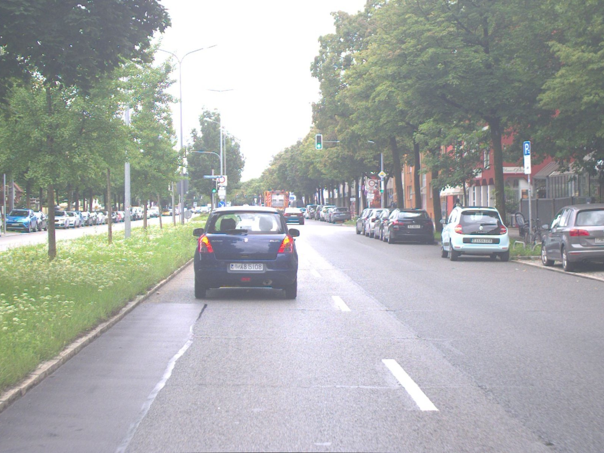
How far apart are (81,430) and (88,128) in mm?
17836

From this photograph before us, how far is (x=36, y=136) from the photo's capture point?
26.4 m

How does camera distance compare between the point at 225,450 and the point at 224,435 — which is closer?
the point at 225,450

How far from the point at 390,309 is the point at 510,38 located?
3560 cm

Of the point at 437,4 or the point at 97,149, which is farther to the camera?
the point at 437,4

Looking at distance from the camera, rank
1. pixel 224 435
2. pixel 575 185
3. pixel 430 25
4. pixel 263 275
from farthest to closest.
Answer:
1. pixel 575 185
2. pixel 430 25
3. pixel 263 275
4. pixel 224 435

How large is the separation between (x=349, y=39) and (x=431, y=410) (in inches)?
2553

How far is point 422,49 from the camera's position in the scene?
138 feet

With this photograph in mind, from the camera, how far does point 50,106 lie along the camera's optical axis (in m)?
25.7

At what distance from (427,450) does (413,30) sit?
36218 millimetres

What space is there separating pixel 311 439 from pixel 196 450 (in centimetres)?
78

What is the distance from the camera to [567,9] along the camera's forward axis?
4134 cm

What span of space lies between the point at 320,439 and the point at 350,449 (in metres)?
0.36

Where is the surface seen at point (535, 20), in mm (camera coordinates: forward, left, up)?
(48857, -8770, 7690)

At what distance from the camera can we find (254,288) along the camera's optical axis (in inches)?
784

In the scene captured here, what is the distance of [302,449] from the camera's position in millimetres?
7982

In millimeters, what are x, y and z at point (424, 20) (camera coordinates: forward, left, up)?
(43549, -4115, 6859)

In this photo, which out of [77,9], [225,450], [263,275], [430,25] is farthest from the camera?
[430,25]

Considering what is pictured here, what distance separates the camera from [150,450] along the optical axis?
7.86 metres

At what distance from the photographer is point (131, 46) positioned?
62.0 ft

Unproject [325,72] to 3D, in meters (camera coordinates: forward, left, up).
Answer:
(73.41, -1.33, 8.69)

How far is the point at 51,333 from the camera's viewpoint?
40.4 ft

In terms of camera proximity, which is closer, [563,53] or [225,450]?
[225,450]
